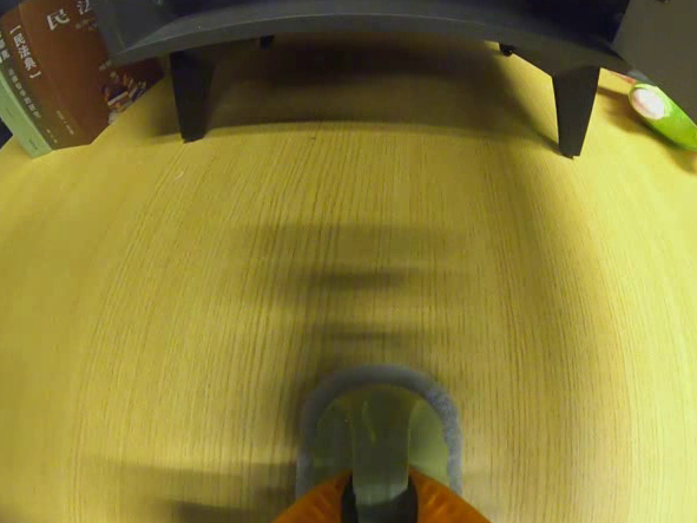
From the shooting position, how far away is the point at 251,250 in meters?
0.227

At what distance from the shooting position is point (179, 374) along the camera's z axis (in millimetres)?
189

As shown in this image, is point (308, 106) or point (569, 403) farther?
point (308, 106)

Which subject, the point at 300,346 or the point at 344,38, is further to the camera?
the point at 344,38

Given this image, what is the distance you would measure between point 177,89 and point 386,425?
31.1 centimetres

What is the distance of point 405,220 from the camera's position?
23.6 centimetres

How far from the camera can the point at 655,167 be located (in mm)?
272

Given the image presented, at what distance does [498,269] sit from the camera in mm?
215

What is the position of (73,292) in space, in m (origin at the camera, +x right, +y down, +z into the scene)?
(-0.194, 0.015, 0.222)

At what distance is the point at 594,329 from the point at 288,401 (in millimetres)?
180

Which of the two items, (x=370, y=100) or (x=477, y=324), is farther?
(x=370, y=100)

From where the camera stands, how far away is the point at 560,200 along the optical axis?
24.5cm

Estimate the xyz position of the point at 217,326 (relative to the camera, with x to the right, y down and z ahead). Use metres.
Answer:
(-0.073, 0.039, 0.203)

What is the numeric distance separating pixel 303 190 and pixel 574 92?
0.228 metres

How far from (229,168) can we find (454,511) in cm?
27.2

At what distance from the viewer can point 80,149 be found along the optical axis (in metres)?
0.315

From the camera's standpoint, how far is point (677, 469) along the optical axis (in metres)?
0.135
